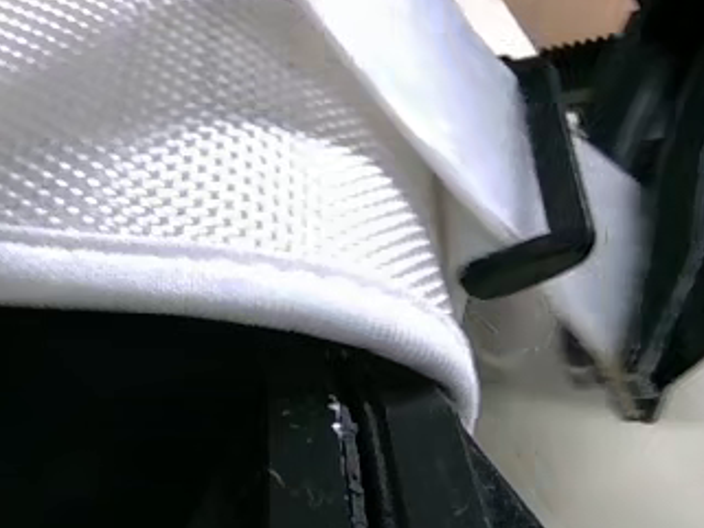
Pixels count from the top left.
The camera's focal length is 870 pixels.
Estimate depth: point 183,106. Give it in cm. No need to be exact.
7cm

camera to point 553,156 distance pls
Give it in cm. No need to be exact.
9cm

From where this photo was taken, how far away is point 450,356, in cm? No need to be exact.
8cm

